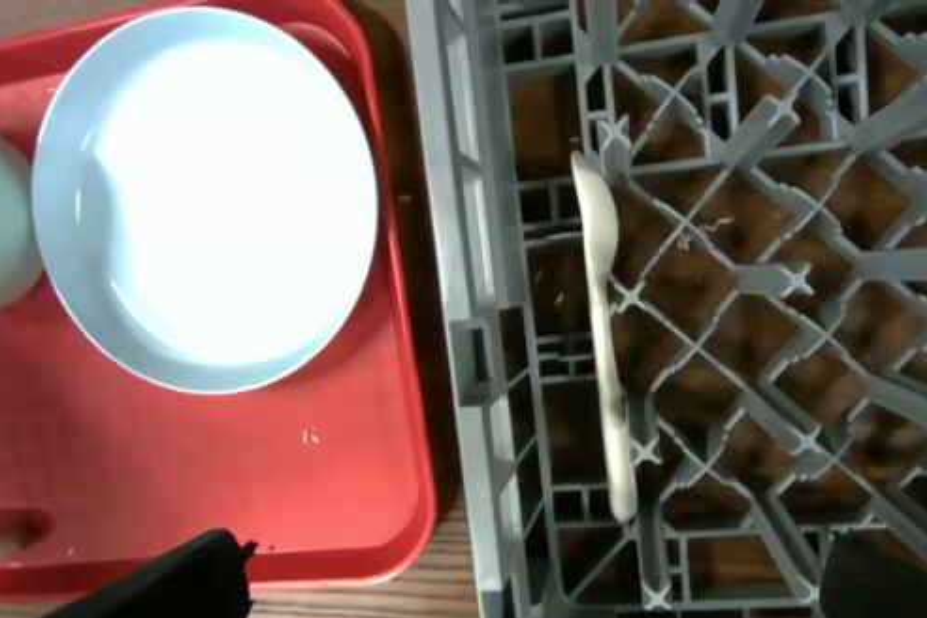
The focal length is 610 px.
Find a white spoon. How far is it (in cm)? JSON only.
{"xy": [607, 340], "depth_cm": 24.3}
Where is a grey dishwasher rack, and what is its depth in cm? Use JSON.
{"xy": [483, 377], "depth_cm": 21.3}
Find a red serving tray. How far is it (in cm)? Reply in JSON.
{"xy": [219, 470], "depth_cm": 33.1}
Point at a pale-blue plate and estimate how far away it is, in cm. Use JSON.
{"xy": [200, 198], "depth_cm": 31.4}
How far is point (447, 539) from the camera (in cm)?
31.4
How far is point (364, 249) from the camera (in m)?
0.291
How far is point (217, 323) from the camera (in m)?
0.319
